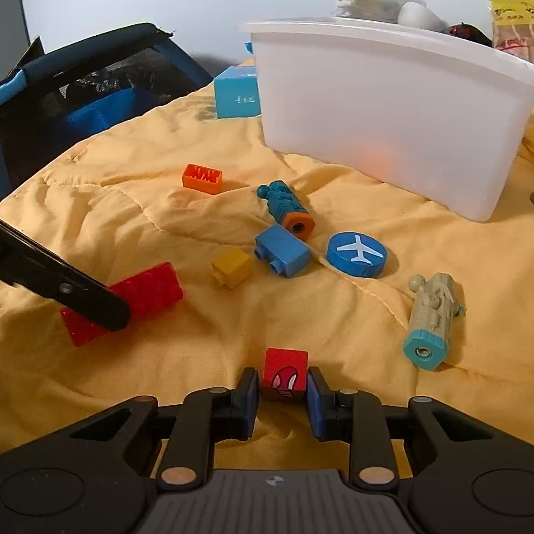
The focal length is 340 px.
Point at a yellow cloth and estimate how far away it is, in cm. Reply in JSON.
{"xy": [488, 248], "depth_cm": 21.3}
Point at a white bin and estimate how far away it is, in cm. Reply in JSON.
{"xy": [393, 117], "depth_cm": 22.0}
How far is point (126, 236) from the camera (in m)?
0.234
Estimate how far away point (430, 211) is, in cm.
24.2
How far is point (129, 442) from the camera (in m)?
0.066
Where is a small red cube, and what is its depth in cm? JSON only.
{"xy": [285, 372], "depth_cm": 14.4}
